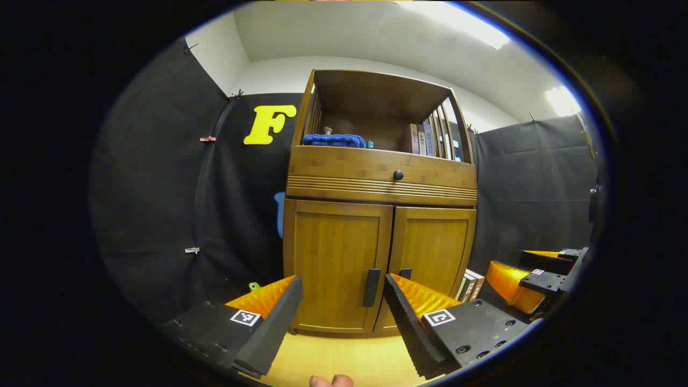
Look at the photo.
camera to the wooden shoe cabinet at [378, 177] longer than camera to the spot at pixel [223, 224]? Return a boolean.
false

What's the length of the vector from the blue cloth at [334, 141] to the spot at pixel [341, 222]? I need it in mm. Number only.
275

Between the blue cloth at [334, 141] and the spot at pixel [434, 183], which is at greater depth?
blue cloth at [334, 141]

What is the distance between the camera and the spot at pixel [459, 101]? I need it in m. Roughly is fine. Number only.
1.19

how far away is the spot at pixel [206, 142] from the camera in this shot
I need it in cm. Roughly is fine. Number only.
74

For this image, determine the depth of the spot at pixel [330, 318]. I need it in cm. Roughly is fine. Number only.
41

